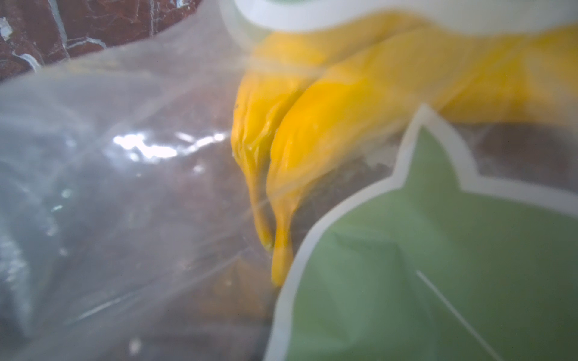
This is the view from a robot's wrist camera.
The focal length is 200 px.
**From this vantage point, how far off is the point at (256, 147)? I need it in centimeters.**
8.8 cm

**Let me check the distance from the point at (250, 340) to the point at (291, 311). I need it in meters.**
0.043 m

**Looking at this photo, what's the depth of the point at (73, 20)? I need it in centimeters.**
17.0 cm

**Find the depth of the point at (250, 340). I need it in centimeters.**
9.6 cm

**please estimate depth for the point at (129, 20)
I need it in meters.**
0.158 m

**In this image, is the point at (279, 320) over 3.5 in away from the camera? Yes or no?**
no

